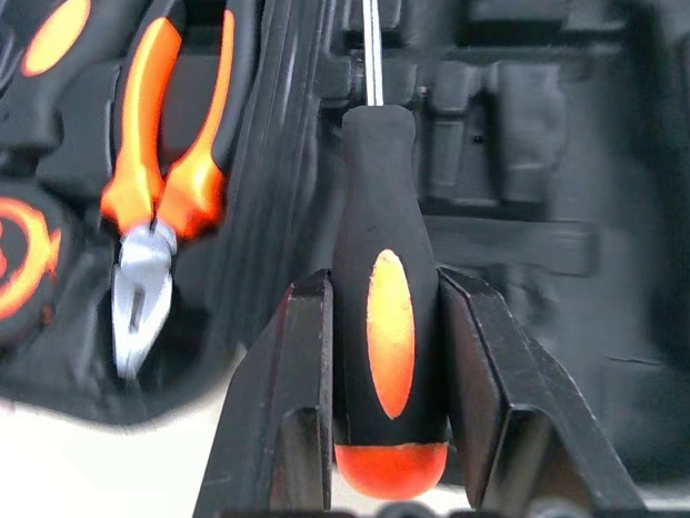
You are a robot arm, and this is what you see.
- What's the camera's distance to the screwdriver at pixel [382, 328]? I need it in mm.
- It's about 76 millimetres away.
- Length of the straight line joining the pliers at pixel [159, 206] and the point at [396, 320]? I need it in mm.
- I'd say 89 millimetres.
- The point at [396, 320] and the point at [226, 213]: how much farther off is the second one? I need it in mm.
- Just about 51 millimetres.
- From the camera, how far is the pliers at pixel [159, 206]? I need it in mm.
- It's 131 millimetres away.
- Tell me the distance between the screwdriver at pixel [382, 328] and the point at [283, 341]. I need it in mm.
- Estimated: 19 millimetres.
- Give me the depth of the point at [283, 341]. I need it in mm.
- 65 millimetres.
